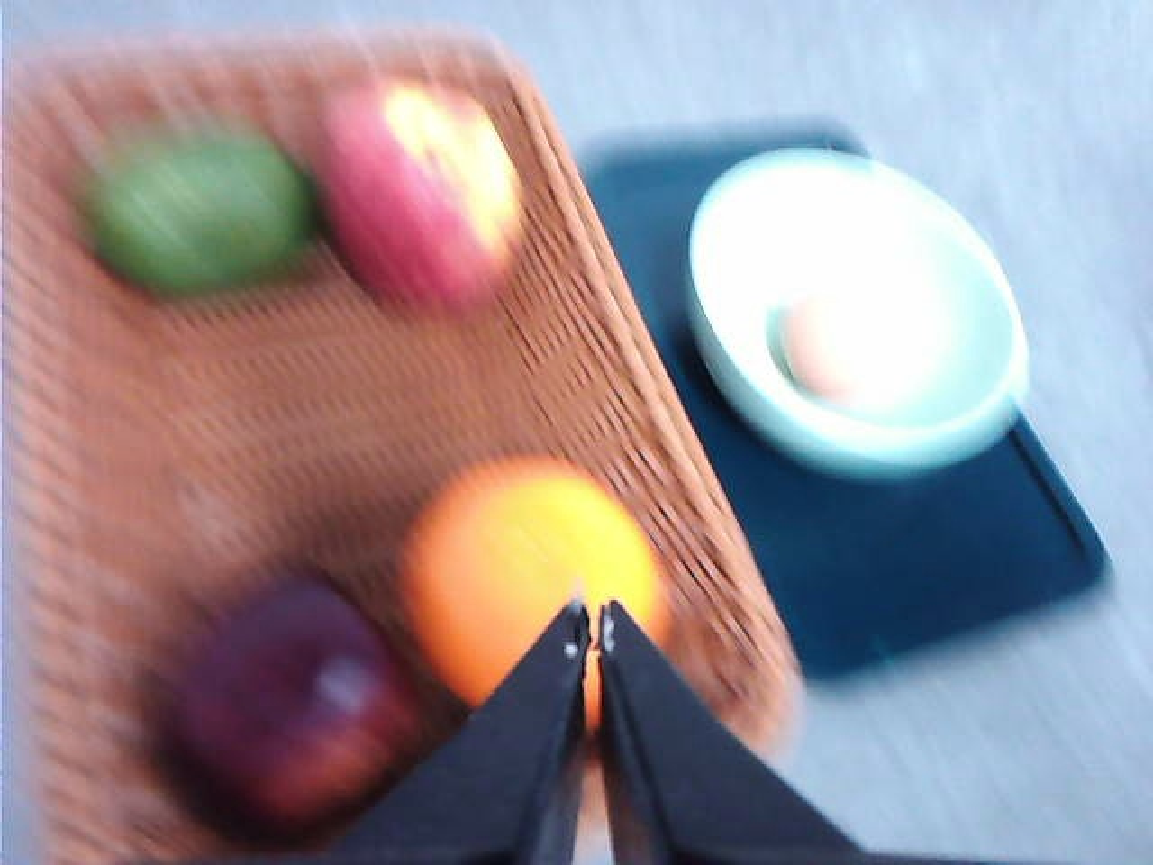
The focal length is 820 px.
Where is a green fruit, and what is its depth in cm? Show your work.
Location: (195, 206)
Edge pixels: (191, 128), (209, 293)
Span in pixels = sqrt((209 - 191)^2 + (293 - 128)^2) = 166 px
True span: about 5.7 cm
Depth = focal length * true span / span in pixels = 820 * 5.7 / 166 = 28.2 cm
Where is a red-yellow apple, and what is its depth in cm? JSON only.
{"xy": [424, 190], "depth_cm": 28.4}
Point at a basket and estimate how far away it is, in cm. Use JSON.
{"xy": [272, 435], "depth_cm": 30.0}
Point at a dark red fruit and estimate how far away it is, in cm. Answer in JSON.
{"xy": [290, 705], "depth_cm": 20.6}
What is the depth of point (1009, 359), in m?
0.329
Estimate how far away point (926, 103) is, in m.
0.500
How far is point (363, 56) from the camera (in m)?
0.328
